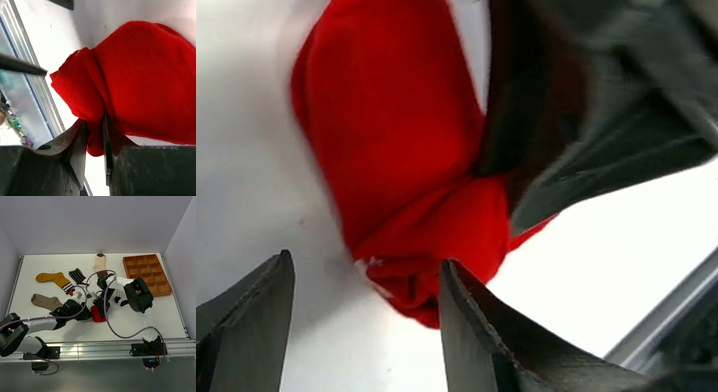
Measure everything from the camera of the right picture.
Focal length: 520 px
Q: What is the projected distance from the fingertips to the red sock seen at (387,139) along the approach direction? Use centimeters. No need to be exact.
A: 5 centimeters.
